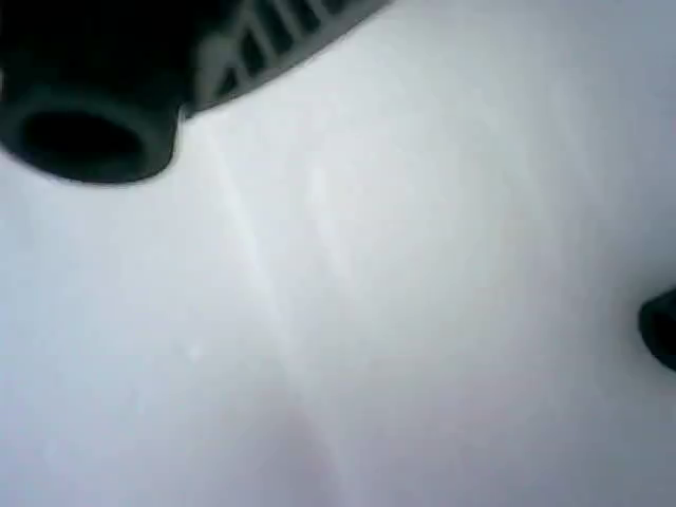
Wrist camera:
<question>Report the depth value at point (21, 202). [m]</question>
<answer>0.235</answer>
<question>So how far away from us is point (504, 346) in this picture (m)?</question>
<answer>0.234</answer>
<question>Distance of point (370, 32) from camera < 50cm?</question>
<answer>Yes</answer>
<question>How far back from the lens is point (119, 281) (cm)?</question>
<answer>24.2</answer>
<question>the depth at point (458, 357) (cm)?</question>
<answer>23.7</answer>
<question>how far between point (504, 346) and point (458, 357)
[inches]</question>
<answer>0.9</answer>
